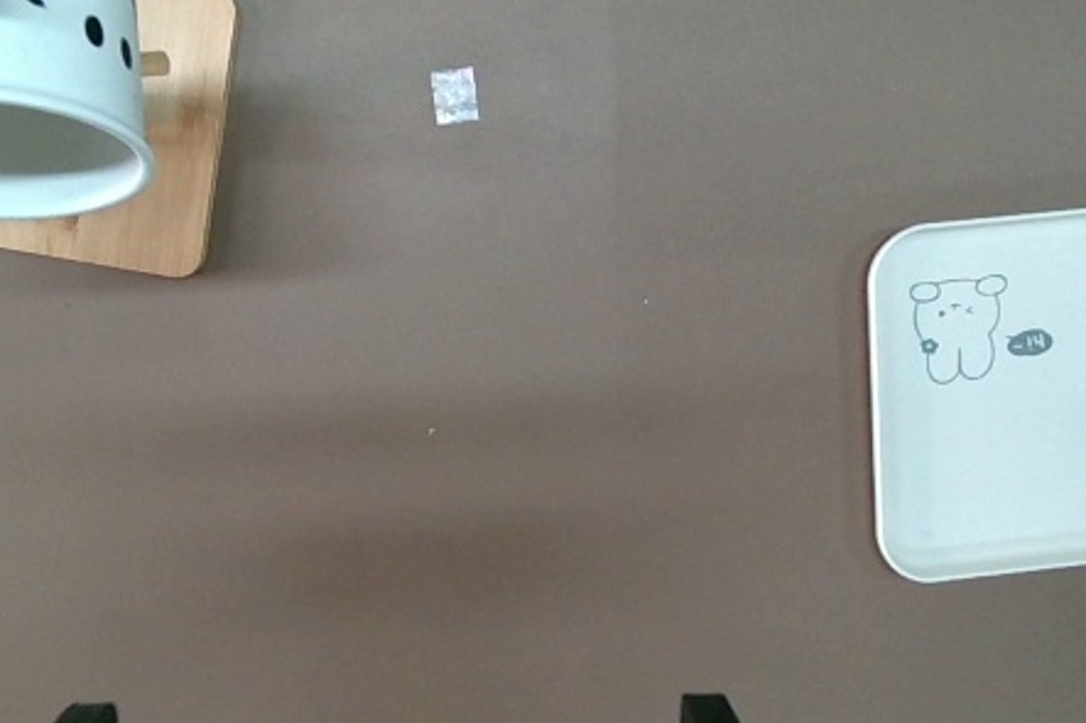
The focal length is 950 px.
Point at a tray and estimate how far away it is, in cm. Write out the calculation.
Position in the image: (1055, 349)
Edges: (1044, 213), (1078, 562)
Apparent size = sqrt((1078 - 1044)^2 + (562 - 213)^2) = 351 px
True size: about 21.9 cm
Depth = focal length * true size / apparent size = 950 * 21.9 / 351 = 59.3 cm
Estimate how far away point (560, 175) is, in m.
0.549
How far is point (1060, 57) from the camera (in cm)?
55.1
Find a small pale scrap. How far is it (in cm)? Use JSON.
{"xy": [454, 104], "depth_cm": 54.2}
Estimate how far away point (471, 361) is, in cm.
56.1
